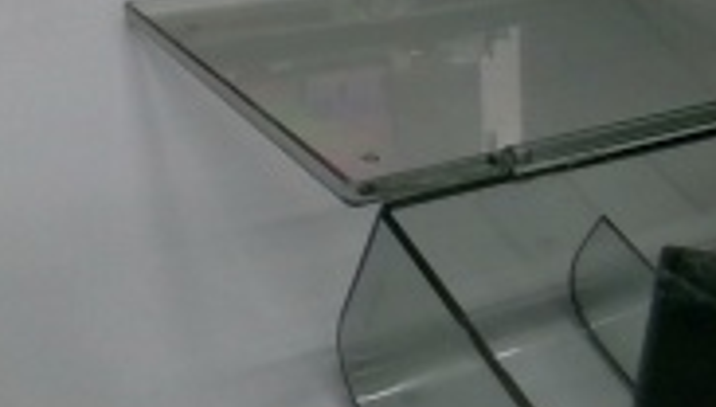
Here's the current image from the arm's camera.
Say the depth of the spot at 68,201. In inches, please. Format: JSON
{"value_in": 7}
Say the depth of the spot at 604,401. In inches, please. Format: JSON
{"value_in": 8}
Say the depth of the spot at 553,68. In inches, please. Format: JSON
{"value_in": 11}
